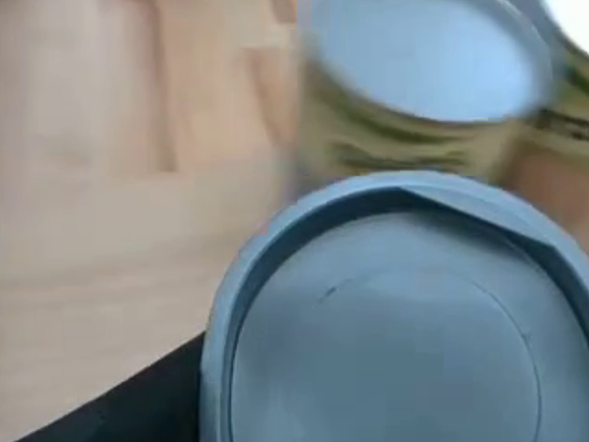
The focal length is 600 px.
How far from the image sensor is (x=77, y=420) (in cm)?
7.1

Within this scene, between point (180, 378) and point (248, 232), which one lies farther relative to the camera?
point (248, 232)

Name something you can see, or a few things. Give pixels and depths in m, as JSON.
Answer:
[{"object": "grey-topped can", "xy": [422, 391], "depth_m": 0.089}]

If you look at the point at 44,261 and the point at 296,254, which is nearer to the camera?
the point at 296,254

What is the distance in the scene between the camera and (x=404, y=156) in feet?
0.496

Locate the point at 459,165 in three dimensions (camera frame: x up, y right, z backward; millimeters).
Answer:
(14, 43, -153)

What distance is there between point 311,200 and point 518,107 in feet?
0.258

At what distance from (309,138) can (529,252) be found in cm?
9.8

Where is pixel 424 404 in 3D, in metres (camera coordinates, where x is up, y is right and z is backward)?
(-0.028, 0.020, -0.088)

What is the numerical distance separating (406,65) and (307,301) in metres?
0.084

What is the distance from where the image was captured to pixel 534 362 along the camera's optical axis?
0.087 metres

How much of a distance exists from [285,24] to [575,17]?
0.375 m

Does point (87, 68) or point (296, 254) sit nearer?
point (296, 254)

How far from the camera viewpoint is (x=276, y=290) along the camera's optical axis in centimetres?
9.6

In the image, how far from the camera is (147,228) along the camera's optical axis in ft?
0.746

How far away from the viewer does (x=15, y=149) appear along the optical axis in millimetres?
422

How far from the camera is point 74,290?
0.693ft

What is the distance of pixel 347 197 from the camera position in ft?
0.312
